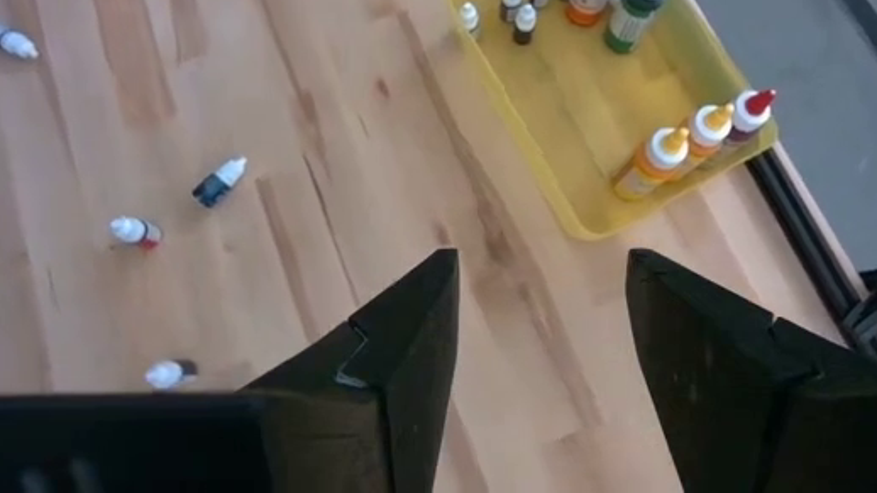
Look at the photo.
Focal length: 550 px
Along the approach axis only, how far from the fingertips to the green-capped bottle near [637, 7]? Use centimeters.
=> Roughly 38.5cm
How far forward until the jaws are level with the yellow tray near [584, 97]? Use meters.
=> Roughly 0.406m
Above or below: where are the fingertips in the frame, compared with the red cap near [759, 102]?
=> Below
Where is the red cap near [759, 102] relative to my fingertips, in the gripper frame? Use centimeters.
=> Right: 17.8cm, down: 3.0cm and forward: 30.1cm
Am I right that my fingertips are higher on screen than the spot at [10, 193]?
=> No
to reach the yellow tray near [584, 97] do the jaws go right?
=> Yes
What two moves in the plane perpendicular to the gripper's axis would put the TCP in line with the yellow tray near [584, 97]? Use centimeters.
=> Right: 6.6cm and down: 4.9cm
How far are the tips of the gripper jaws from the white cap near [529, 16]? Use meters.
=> Roughly 0.407m
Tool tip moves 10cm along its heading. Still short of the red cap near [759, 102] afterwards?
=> Yes
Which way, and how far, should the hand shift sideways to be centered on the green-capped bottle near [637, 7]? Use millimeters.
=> Right: 103mm
